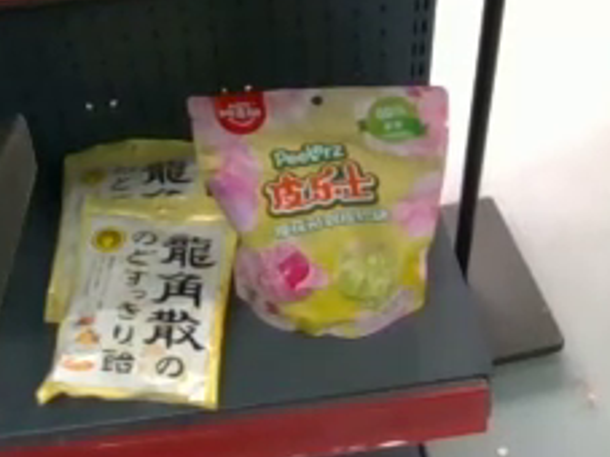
The yellow bag at pixel (154, 259) has a width of 5 in.
The camera is separated from the yellow bag at pixel (154, 259) by 29 in.
